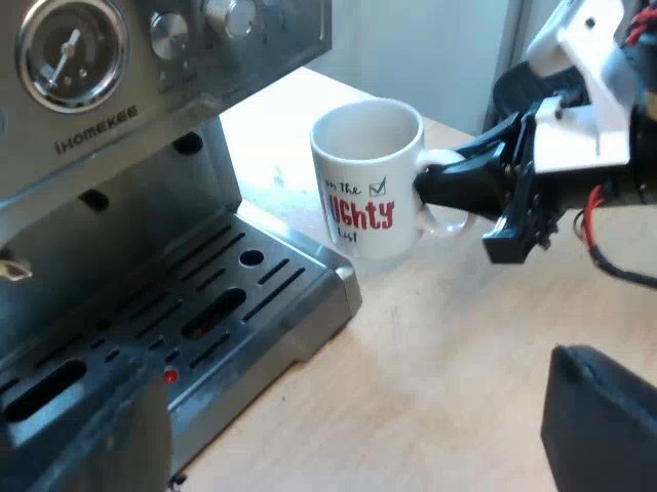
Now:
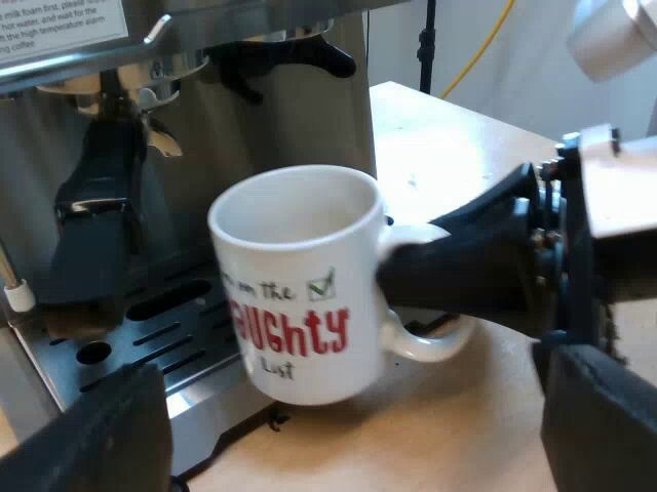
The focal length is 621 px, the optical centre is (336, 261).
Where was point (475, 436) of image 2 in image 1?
[361, 465]
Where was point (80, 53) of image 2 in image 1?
out of view
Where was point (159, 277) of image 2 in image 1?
[30, 364]
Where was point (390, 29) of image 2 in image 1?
out of view
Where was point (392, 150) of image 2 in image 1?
[254, 138]
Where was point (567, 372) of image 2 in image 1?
on the gripper
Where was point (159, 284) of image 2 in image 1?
[32, 373]
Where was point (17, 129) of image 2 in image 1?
out of view
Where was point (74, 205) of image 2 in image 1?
out of view
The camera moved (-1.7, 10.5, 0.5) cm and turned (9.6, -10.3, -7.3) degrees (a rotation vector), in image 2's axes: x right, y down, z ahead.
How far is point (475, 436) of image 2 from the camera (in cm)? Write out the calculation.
Match in image 1: (361, 465)
Lens distortion: small
Without the rotation = (361, 465) rotated by (-9.6, 10.3, 7.3) degrees = (445, 603)
Parallax in y = 603 − 436 = 167 px
Pixels from centre = 603 − 261 = 342 px
Depth = (focal length × move down − pixels from centre × move ahead) / parallax = (621 × 10.5 − 342 × 0.5) / 167 = (6520.5 − 171) / 167 = 6349.5 / 167 = 38.0 cm
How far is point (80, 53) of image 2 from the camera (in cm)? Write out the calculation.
Match in image 1: out of view, so can't triangulate
Depth ≈ 23.3 cm
